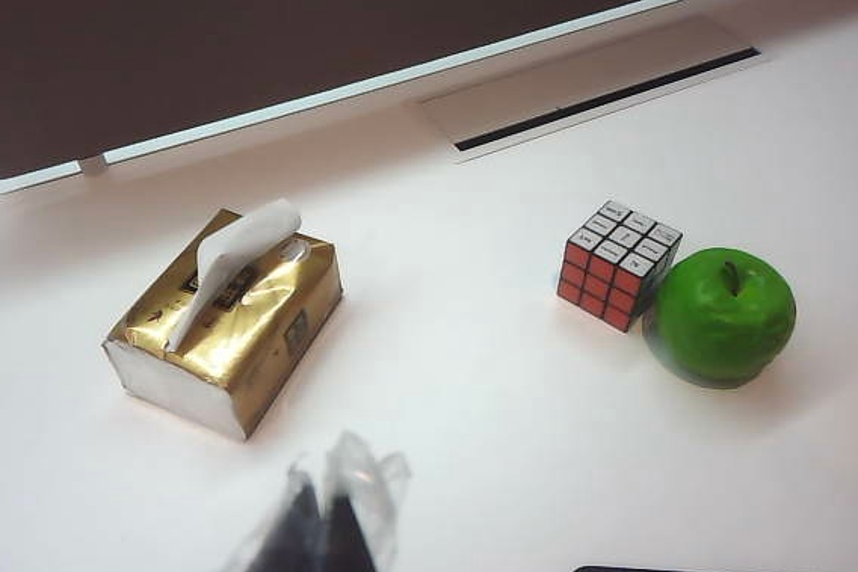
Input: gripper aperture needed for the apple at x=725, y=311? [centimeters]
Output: 8.5cm
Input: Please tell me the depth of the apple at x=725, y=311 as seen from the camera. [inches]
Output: 16.3in
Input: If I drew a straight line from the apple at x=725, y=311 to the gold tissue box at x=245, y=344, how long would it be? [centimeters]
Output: 29.2cm
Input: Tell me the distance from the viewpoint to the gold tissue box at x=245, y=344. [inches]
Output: 16.6in
